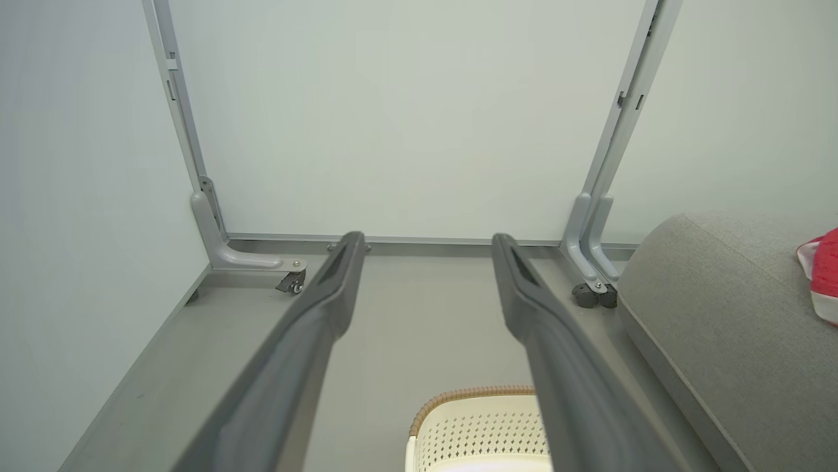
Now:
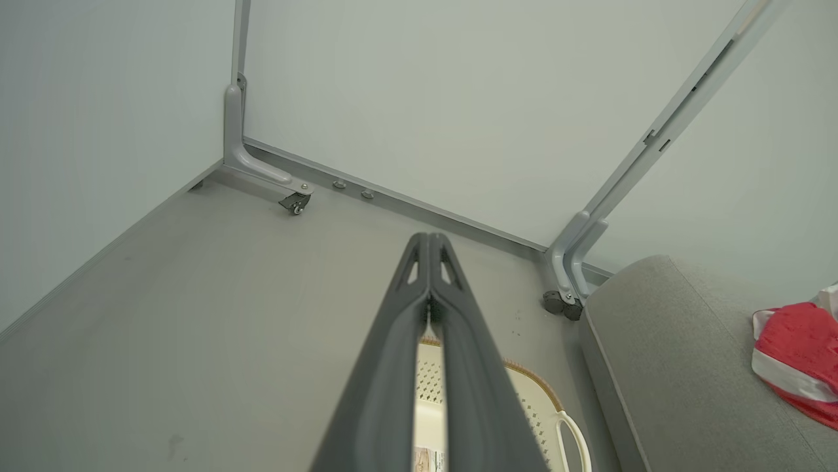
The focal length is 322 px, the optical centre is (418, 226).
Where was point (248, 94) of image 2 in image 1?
[217, 192]
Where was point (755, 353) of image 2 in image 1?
[814, 296]
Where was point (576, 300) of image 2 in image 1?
[607, 286]
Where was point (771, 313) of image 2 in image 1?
[816, 245]
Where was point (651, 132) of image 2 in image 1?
[621, 94]
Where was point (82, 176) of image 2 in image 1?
[62, 339]
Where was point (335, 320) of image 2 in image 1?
[362, 393]
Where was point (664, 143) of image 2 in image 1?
[639, 100]
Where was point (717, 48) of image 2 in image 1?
out of view
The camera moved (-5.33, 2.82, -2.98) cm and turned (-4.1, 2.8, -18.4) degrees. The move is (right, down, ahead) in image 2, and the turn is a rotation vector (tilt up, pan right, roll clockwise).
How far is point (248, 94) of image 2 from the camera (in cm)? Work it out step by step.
Same point in image 1: (217, 192)
Lens distortion: small
Without the rotation = (217, 192) rotated by (4.1, -2.8, 18.4) degrees = (217, 100)
Parallax in x = 217 - 248 = -31 px
Pixels from centre = 217 - 418 = -201 px
Depth = (focal length × move right - pixels from centre × move ahead) / parallax = (322 × (-5.33) - (-201) × (-2.98)) / (-31) = (-1716.26 - 598.98) / (-31) = -2315.24 / (-31) = 74.7 cm
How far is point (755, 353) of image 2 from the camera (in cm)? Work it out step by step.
Same point in image 1: (814, 296)
Lens distortion: too large to triangulate
Estimated depth ≈ 43.0 cm
